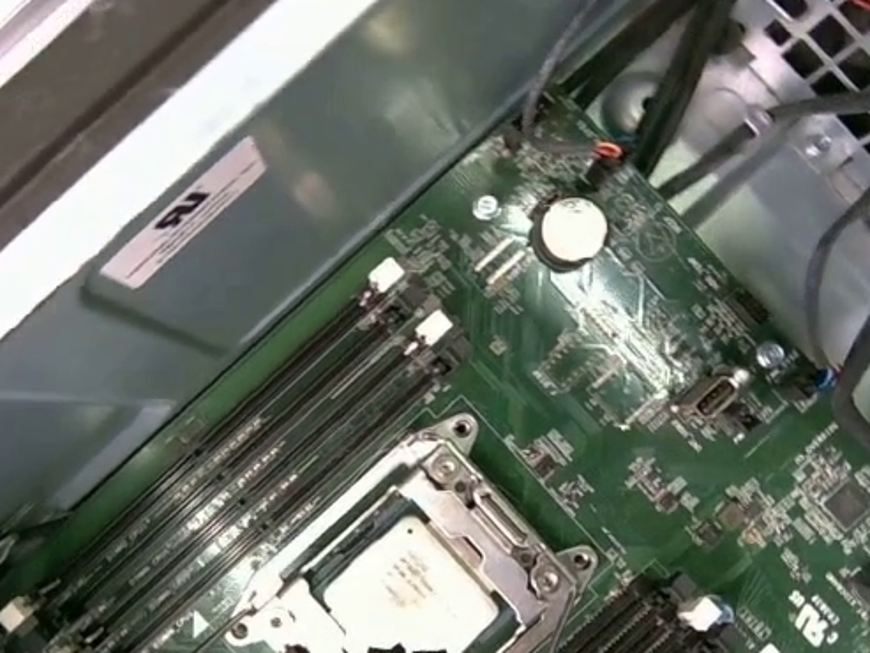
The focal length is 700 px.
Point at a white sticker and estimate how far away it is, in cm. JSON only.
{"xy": [235, 173], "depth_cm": 11.0}
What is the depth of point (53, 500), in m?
0.215
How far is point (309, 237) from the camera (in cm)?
17.6
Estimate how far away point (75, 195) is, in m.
0.071
